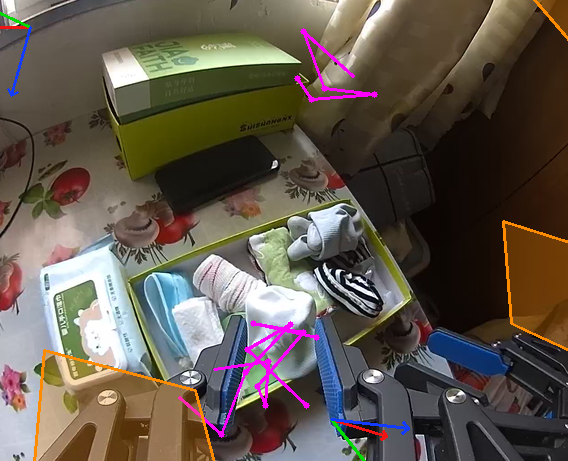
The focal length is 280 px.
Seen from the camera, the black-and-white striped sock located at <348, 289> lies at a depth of 269mm.
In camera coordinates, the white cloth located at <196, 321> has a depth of 225mm.
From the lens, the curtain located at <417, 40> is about 337mm away.
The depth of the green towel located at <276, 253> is 281mm.
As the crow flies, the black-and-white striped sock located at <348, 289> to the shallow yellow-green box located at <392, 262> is 89mm.
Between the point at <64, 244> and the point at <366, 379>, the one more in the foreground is the point at <366, 379>.
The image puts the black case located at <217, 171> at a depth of 359mm.
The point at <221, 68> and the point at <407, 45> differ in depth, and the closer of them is the point at <221, 68>.
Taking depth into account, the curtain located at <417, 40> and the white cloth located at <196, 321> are 500mm apart.
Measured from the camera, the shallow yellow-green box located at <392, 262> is 323mm away.
